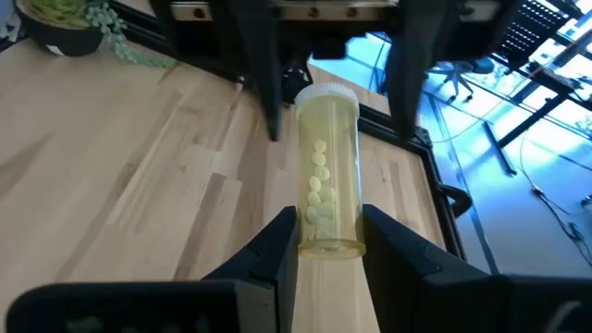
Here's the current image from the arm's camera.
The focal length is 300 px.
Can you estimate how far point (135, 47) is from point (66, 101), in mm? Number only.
161
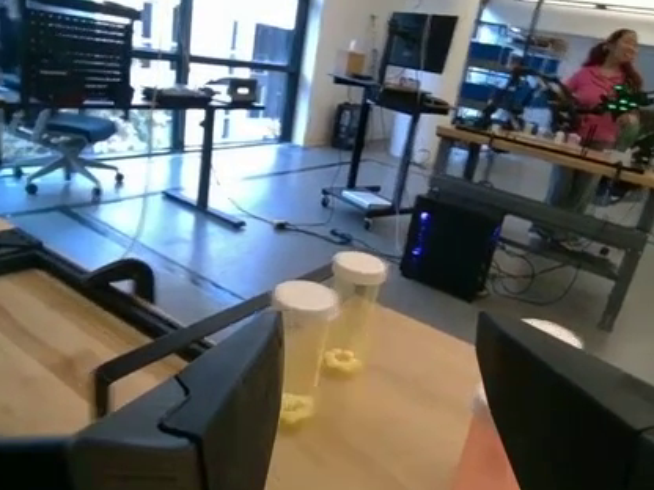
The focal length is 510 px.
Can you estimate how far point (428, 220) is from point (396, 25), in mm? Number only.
1329
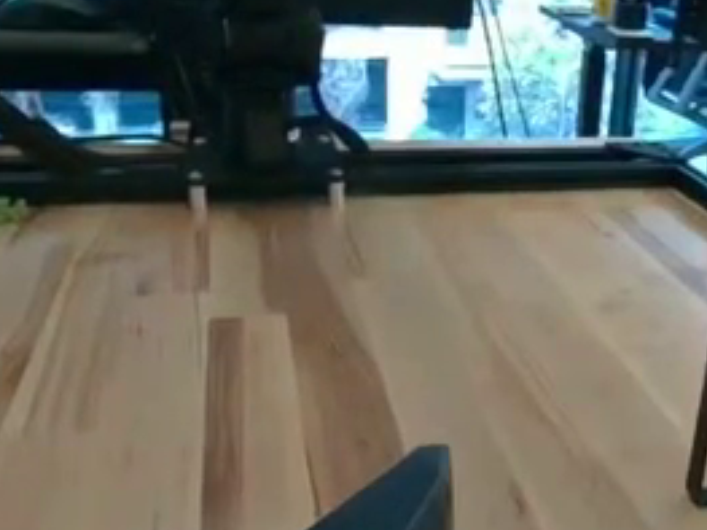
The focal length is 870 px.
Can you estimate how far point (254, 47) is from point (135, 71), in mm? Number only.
429
